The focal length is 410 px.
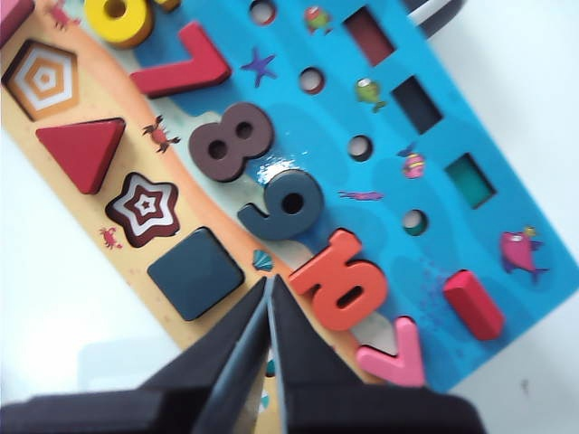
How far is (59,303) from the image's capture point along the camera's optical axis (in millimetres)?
192

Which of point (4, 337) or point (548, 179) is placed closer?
point (4, 337)

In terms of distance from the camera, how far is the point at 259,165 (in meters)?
0.194

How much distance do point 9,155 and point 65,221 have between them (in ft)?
0.130

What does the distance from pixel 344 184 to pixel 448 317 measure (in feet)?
0.276

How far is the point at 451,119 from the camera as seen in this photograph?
7.77 inches

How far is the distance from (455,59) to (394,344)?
173 millimetres

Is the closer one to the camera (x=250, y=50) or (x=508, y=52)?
(x=250, y=50)

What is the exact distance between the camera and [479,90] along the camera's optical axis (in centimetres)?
25.2

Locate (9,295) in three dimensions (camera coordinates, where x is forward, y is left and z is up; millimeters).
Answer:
(189, 131, -36)

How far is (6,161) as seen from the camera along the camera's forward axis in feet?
0.628

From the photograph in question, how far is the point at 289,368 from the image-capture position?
7.1cm

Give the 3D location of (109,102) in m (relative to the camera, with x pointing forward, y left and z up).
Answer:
(0.191, 0.086, 0.052)

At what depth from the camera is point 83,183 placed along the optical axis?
7.33 inches

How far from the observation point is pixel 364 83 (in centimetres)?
19.3

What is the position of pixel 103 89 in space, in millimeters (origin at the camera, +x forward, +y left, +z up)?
(191, 88, 58)

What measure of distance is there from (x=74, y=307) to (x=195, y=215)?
71 millimetres

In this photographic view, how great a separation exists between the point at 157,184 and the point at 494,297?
174 mm

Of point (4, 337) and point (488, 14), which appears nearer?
point (4, 337)

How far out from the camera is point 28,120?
0.629ft

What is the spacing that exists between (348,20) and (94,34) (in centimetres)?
11.6
